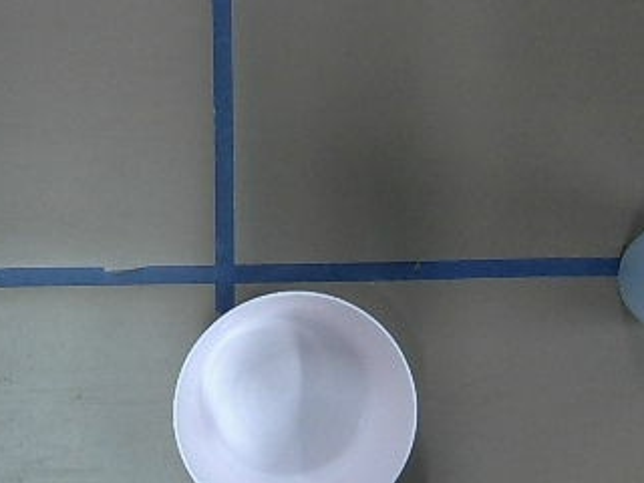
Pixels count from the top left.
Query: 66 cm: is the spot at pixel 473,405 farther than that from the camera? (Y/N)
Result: N
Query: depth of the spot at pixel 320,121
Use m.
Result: Around 0.491 m
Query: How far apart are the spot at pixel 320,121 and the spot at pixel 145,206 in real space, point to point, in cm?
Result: Around 10.1 cm
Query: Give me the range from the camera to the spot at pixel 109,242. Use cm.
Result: Around 47.8 cm
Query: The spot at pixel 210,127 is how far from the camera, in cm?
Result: Around 48.3 cm
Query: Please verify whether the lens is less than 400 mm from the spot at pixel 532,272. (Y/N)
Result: N
